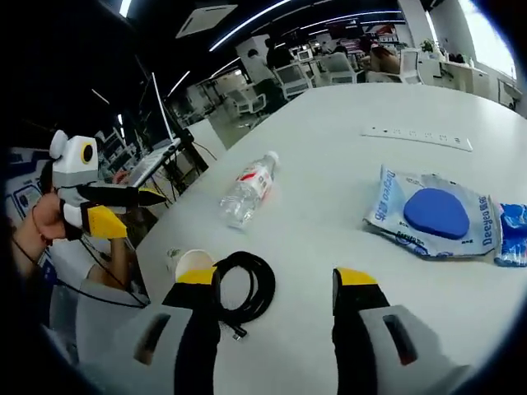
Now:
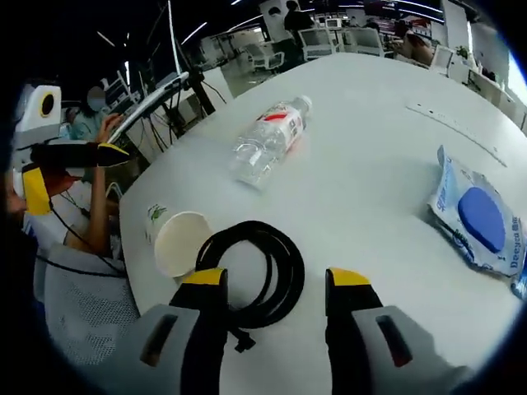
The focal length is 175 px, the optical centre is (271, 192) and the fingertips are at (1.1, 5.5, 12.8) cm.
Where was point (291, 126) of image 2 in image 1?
[260, 181]
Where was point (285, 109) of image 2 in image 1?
[254, 168]
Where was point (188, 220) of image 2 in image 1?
[197, 255]
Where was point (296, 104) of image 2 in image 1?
[264, 161]
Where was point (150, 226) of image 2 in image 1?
[170, 262]
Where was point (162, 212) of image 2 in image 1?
[178, 252]
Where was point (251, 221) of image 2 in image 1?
[239, 252]
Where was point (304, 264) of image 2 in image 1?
[275, 277]
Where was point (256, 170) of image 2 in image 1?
[239, 217]
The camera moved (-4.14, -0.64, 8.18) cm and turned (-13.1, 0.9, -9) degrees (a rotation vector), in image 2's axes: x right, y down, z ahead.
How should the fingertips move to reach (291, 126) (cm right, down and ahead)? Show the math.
In image 1: (260, 181)
Lens distortion: small
Without the rotation = (260, 181) rotated by (13.1, -0.9, 9) degrees = (262, 138)
Shift in x = 262 - 291 = -29 px
Pixels from centre = 262 - 271 = -9 px
Depth = (focal length · move right - pixels from centre · move ahead) / shift = (175 · (-4.14) - (-9) · 8.18) / (-29) = (-724.5 - (-73.62)) / (-29) = -650.88 / (-29) = 22.4 cm
Right of the camera ≈ 2.6 cm
Down from the camera ≈ -9.0 cm
Offset = (right, down, depth) - fingertips = (2.6, -9.0, 22.4) - (1.1, 5.5, 12.8) = (1.5, -14.5, 9.6) cm
Between the fingers? no
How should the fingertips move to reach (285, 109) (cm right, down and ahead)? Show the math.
In image 1: (254, 168)
Lens distortion: too large to triangulate
Estimated depth ≈ 22.0 cm
Right of the camera ≈ 1.9 cm
Down from the camera ≈ -11.5 cm
Offset = (right, down, depth) - fingertips = (1.9, -11.5, 22.0) - (1.1, 5.5, 12.8) = (0.8, -17.0, 9.2) cm
Between the fingers? no
